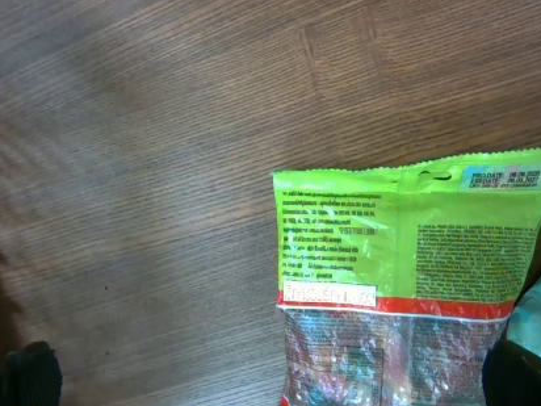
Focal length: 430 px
Operator: What's the distance from my viewpoint to the spot at (267, 155)?
Robot: 25.2cm
Operator: What's the distance from my viewpoint to the spot at (41, 197)?
Robot: 27.4cm
Operator: What's the distance from my viewpoint to the spot at (317, 360)?
Robot: 23.2cm
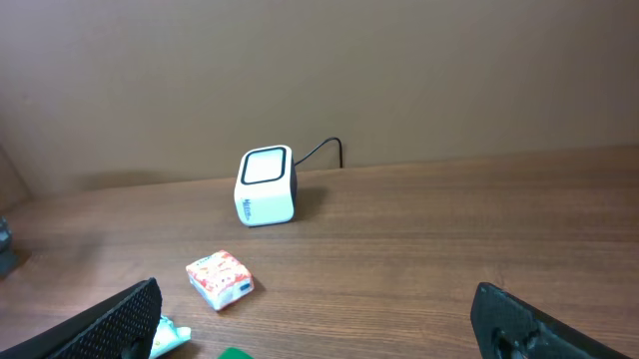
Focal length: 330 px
Operator: What's the distance from my viewpoint to the spot at (576, 177)?
Robot: 46.2cm
Operator: What's the distance from my viewpoint to the spot at (540, 192)?
Robot: 44.3cm
Operator: What's the distance from my viewpoint to the spot at (544, 80)?
Robot: 50.0cm
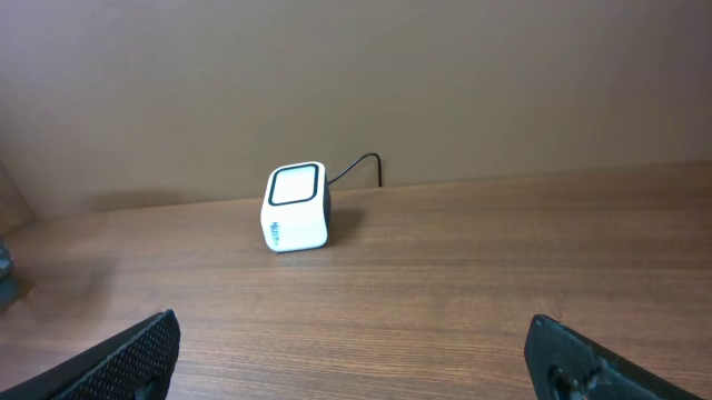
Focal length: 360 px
Operator: What's the distance from my viewpoint to the spot at (508, 328)?
Robot: 31.8cm
Operator: What's the distance from my viewpoint to the spot at (55, 355)?
Robot: 40.1cm
Operator: What's the distance from my viewpoint to the spot at (295, 127)?
Robot: 63.1cm
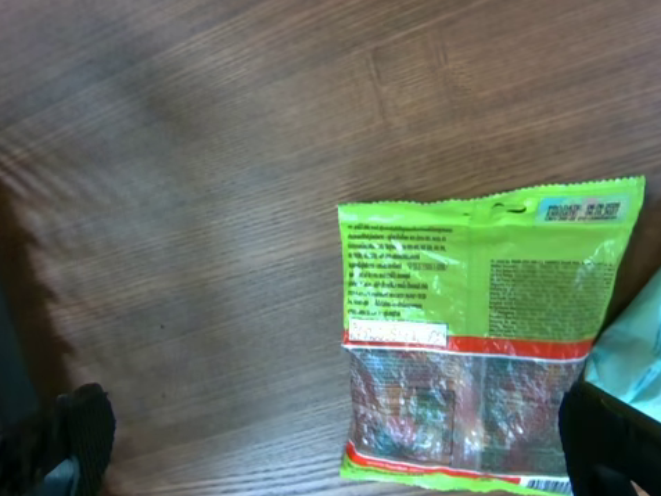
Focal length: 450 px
Operator: What's the distance from my viewpoint to the spot at (603, 262)?
Robot: 21.0cm
Operator: What's the distance from my viewpoint to the spot at (35, 248)?
Robot: 28.3cm
Operator: What's the distance from my viewpoint to the spot at (485, 329)?
Robot: 21.9cm
